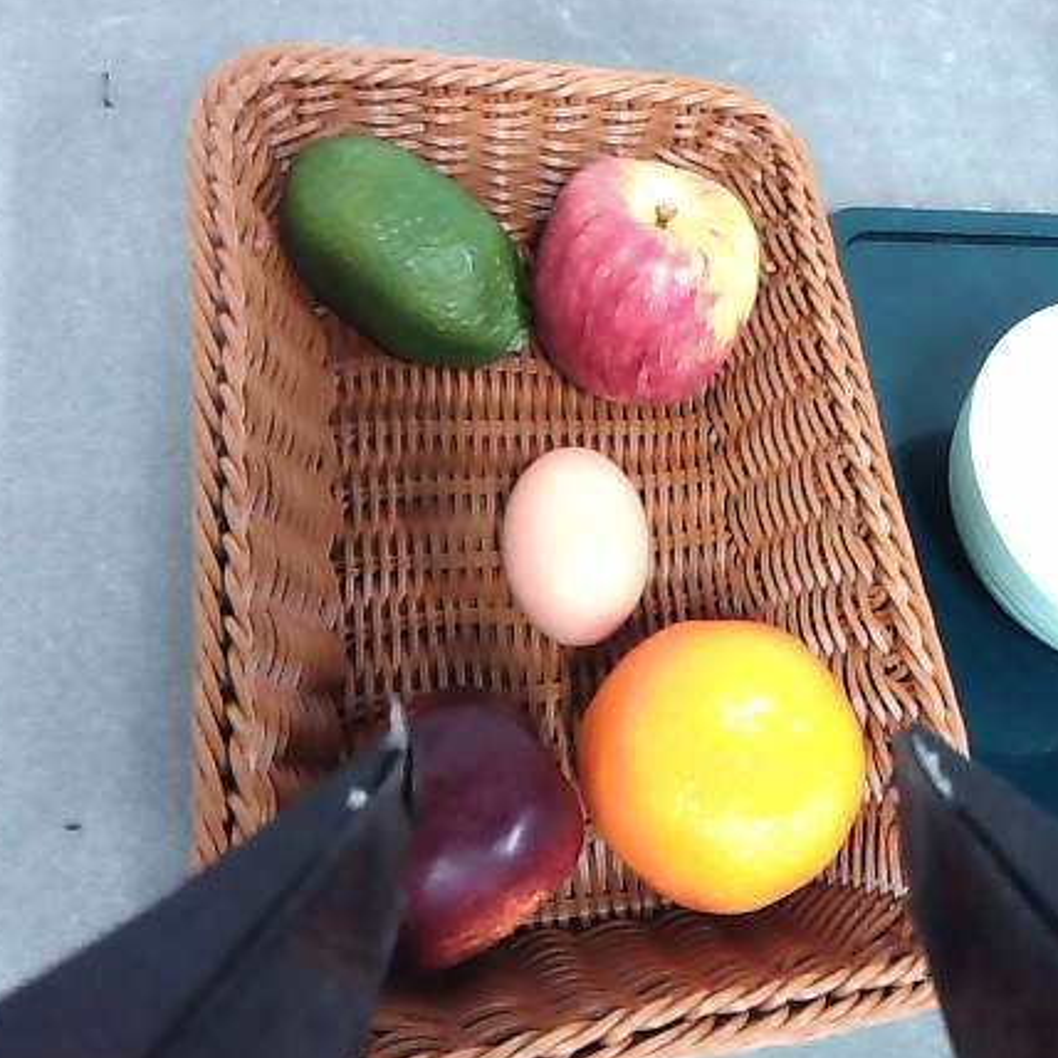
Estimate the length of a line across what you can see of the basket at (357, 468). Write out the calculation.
True span ~ 19.7 cm
Edges: (197, 566), (914, 560)
Apparent span = sqrt((914 - 197)**2 + (566 - 560)**2) = 717 px
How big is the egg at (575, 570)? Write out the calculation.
True span ~ 5.9 cm
Edges: (575, 448), (575, 643)
Apparent span = 643 - 448 = 195 px
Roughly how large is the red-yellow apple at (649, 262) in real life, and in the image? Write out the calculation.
True span ~ 7.5 cm
Edges: (606, 394), (681, 169)
Apparent span = sqrt((681 - 606)**2 + (394 - 169)**2) = 237 px
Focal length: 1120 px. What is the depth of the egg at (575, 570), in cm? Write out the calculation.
Depth = focal length * true span / apparent span = 1120 * 5.9 / 195 = 33.9 cm
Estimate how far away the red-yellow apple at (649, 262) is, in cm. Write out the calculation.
Depth = focal length * true span / apparent span = 1120 * 7.5 / 237 = 35.4 cm
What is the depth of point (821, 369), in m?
0.362
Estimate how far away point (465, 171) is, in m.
0.384
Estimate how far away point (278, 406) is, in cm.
32.1
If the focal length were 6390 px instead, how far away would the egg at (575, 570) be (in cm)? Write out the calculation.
Depth = focal length * true span / apparent span = 6390 * 5.9 / 195 = 193.3 cm
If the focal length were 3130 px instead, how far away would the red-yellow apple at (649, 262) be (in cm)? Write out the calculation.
Depth = focal length * true span / apparent span = 3130 * 7.5 / 237 = 99.1 cm
